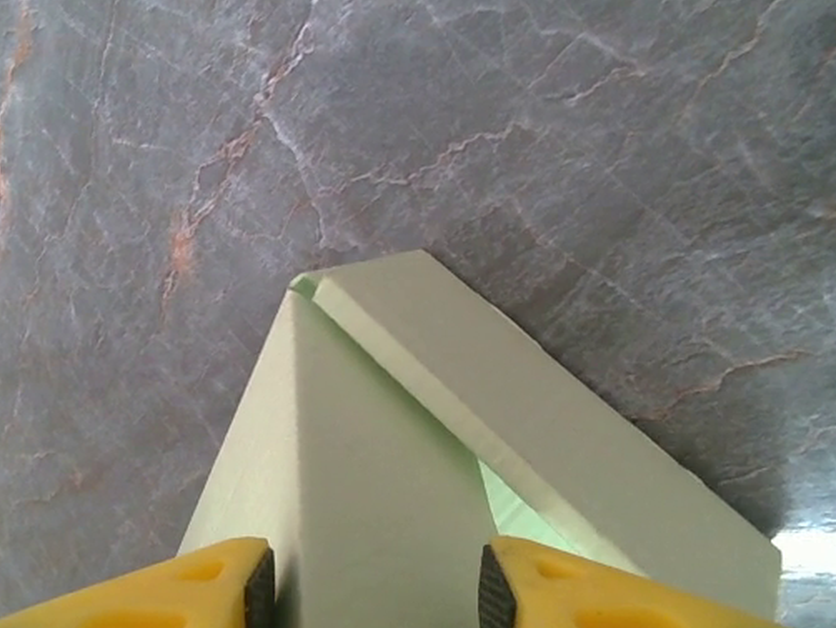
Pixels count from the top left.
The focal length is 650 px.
1. With depth held fixed, what translation aligns the gripper with the paper box at (357, 460)? (Unit: cm) Reply in plain English.
Move the gripper 0.4 centimeters to the left and 0.6 centimeters up.
2. In gripper-forward terms, how far away is the paper box at (357, 460) from the tips? (Unit: cm) Reply in plain English.
1.7 centimeters along the approach axis.
